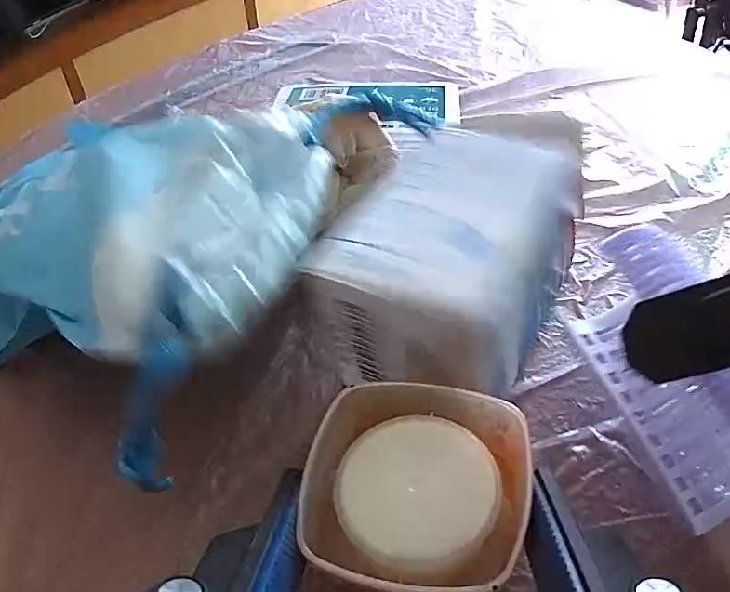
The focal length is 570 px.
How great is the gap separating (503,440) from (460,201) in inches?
2.27

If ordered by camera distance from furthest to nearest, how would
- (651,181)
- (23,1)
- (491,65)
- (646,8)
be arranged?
(646,8) → (23,1) → (491,65) → (651,181)

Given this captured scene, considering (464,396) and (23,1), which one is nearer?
(464,396)

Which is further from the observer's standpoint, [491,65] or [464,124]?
[491,65]

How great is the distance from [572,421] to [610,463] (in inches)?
0.63

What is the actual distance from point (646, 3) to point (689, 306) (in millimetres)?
3030

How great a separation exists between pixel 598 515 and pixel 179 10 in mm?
1683

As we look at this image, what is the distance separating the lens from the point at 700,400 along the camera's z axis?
107 millimetres

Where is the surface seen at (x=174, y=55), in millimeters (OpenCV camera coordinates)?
(-565, -712, 1508)

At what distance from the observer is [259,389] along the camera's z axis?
160 millimetres

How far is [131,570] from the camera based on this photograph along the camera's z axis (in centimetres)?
12.4

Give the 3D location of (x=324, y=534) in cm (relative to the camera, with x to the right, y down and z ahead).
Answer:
(-0.8, 4.2, 9.5)

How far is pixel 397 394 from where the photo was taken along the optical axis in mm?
112

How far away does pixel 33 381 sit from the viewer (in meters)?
0.169

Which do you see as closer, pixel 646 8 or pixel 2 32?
pixel 2 32

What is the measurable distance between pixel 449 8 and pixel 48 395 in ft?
1.179

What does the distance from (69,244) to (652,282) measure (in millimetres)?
140

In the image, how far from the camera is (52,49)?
1.289 m

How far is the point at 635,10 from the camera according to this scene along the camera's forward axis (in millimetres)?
2371

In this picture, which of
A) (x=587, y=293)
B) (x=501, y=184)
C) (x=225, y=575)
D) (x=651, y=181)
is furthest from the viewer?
(x=651, y=181)

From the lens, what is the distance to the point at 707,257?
18.8 cm

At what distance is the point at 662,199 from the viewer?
0.212 meters

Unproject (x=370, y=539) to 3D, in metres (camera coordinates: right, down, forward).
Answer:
(0.000, 0.041, 0.091)
